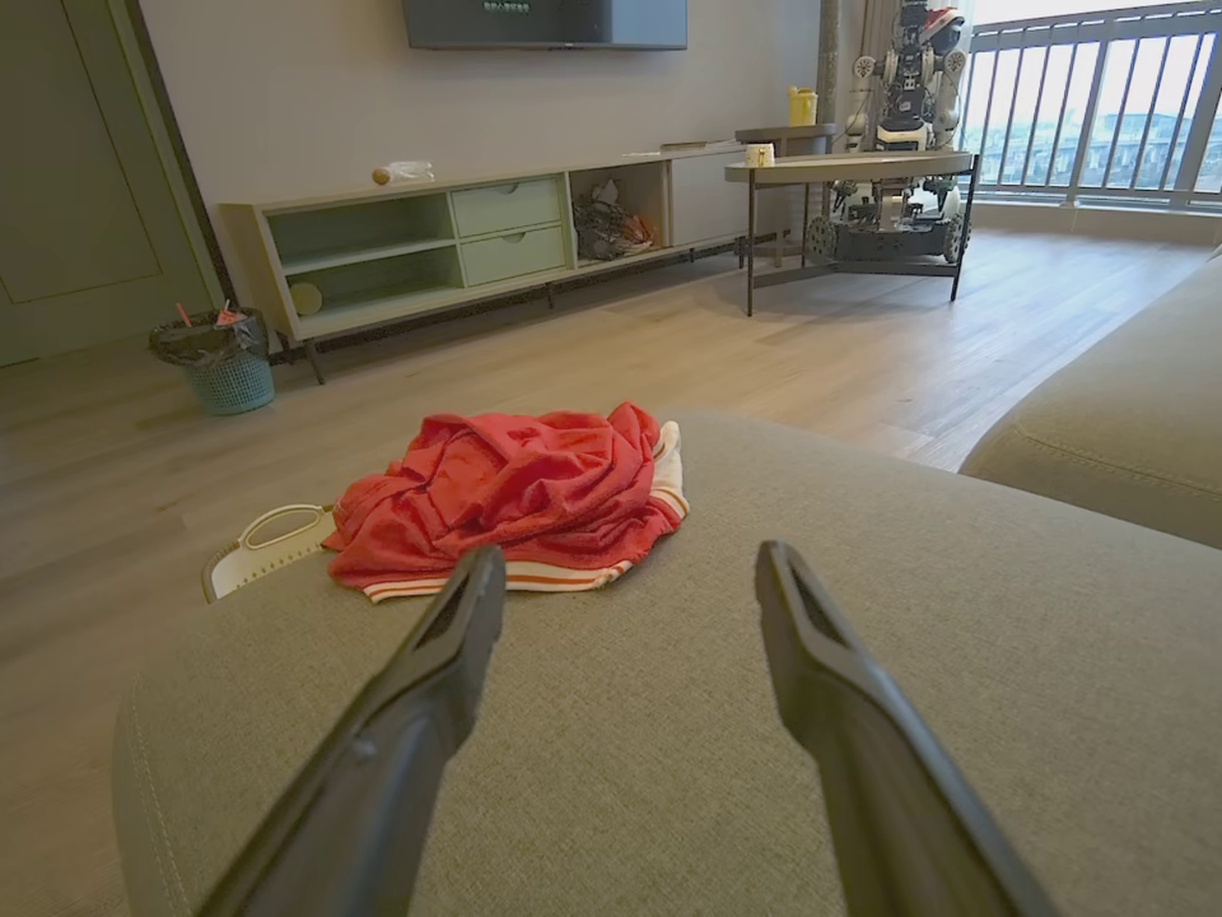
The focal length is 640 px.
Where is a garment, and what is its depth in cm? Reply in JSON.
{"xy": [518, 490], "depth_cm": 34.9}
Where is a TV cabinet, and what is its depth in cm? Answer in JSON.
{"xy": [466, 241], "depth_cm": 191.6}
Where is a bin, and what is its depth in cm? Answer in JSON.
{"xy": [217, 363], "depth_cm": 153.7}
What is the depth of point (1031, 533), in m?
0.344
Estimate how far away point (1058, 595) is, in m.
0.290
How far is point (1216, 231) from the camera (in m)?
2.381
